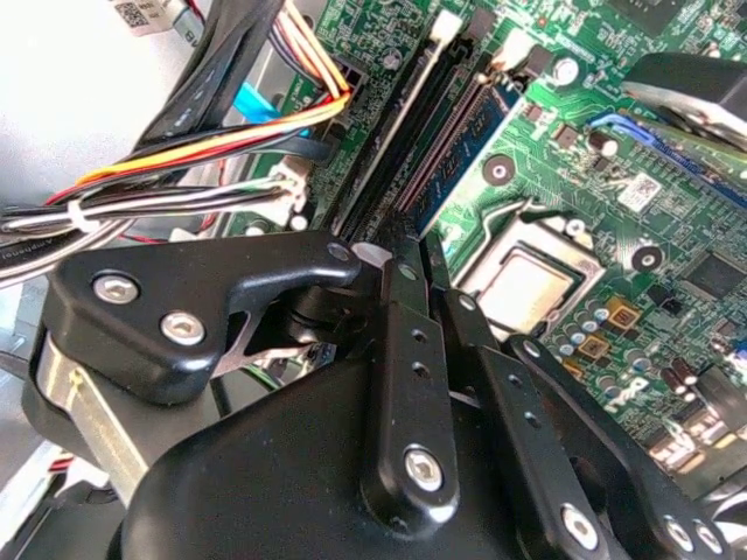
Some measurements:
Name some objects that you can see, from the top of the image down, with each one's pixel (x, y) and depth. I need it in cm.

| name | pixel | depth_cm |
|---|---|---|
| black cable | [236, 32] | 9.2 |
| black cable | [277, 41] | 11.4 |
| blue RAM stick | [483, 110] | 15.1 |
| blue RAM stick | [618, 123] | 14.6 |
| multicolored wire bundle | [102, 205] | 12.3 |
| green motherboard | [670, 247] | 18.6 |
| black cable | [18, 253] | 12.8 |

